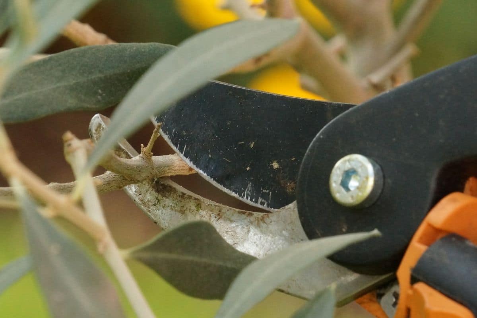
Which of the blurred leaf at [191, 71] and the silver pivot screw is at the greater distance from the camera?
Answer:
The silver pivot screw.
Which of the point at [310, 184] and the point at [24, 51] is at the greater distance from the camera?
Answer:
The point at [310, 184].
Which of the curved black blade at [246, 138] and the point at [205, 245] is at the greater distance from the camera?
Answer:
The curved black blade at [246, 138].
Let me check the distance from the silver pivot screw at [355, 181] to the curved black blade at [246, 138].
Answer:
~41 millimetres.
